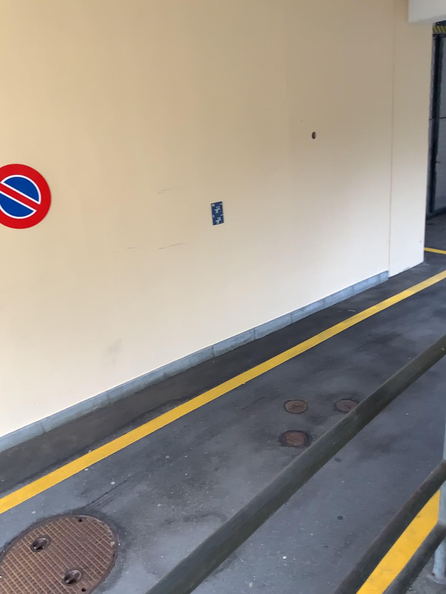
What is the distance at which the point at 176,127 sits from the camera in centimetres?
458

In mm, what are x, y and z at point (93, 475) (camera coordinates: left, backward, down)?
(981, -3736, 1409)

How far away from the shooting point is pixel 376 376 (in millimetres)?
4570

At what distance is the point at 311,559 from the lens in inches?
111

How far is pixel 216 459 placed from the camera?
3791 mm

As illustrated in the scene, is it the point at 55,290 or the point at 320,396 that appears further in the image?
the point at 320,396

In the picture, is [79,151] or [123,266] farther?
[123,266]

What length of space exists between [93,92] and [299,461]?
12.7 ft

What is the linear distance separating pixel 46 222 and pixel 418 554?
3486mm

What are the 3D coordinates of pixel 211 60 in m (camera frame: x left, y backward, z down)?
(0.10, -4.66, -2.18)

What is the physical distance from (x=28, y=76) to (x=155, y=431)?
9.85 ft

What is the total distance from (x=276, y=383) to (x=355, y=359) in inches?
33.7

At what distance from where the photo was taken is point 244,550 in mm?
2926

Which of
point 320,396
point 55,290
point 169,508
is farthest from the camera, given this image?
point 320,396

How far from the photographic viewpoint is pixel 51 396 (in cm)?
437

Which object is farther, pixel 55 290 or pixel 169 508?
pixel 55 290

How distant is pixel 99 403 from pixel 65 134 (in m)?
2.43

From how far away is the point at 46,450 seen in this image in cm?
409

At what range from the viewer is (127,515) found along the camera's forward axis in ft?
10.9

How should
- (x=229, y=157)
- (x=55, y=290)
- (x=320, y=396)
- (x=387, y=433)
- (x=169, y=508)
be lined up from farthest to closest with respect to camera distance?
1. (x=229, y=157)
2. (x=320, y=396)
3. (x=55, y=290)
4. (x=387, y=433)
5. (x=169, y=508)

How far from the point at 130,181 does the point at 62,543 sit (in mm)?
2894

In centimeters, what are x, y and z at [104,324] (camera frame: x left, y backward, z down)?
(109, -455, 32)

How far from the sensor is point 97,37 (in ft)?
12.9
